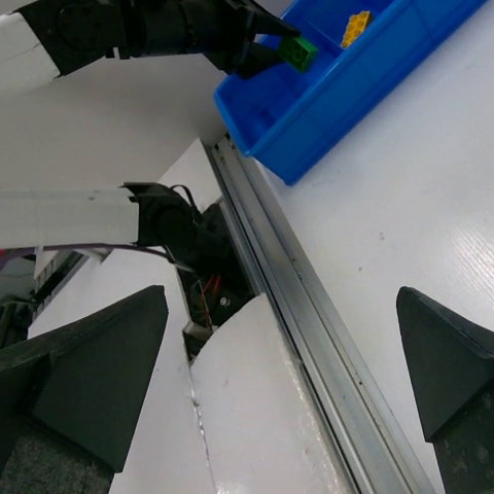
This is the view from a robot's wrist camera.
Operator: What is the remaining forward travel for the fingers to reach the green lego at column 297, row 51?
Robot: 42.2 centimetres or so.
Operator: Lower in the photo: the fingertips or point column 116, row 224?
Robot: In the photo, the fingertips appear lower than point column 116, row 224.
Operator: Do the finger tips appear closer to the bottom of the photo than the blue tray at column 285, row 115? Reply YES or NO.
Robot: YES.
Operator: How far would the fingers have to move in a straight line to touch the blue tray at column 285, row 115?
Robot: Something like 35.8 centimetres.
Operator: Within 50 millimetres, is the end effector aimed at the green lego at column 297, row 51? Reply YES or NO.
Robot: NO
